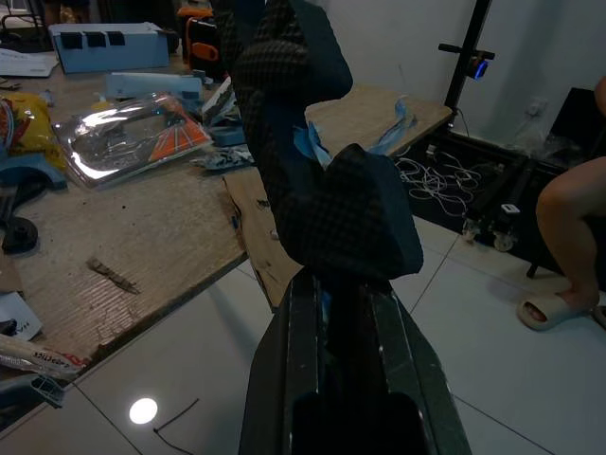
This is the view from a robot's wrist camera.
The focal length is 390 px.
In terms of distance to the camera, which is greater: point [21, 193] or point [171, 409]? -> Point [171, 409] is further.
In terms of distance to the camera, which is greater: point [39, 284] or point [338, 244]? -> Point [39, 284] is further.
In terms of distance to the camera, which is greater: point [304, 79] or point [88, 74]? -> Point [88, 74] is further.
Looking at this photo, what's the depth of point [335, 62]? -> The camera is 108 mm from point [335, 62].
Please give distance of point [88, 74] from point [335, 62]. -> Best guess: 660 mm.
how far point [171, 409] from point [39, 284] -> Straight line: 730 mm.
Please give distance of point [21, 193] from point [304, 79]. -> Estimated: 327 mm.
